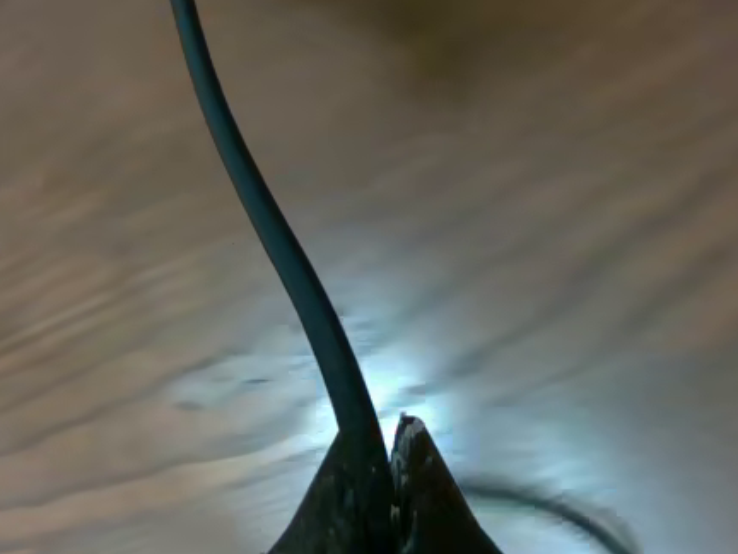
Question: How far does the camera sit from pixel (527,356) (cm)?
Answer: 18.0cm

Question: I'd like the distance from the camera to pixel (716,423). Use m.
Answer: 0.181m

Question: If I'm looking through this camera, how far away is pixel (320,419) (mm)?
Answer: 197mm

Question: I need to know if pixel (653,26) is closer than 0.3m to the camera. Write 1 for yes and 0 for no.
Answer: 1

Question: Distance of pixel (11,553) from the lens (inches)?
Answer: 9.3in

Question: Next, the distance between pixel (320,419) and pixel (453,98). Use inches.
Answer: 4.6in

